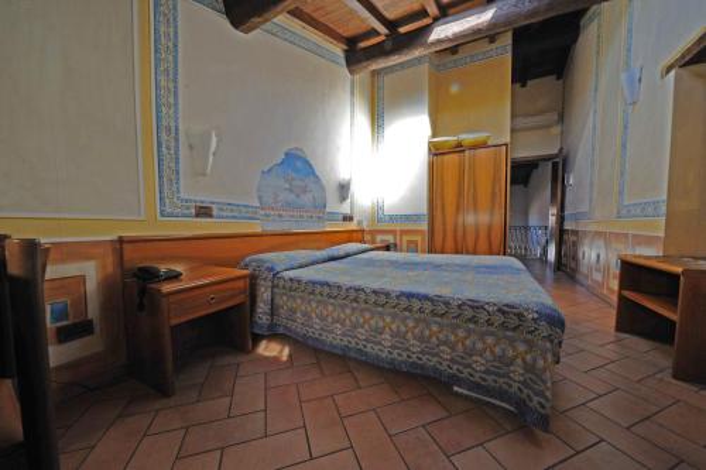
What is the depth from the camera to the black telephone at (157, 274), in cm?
146.4
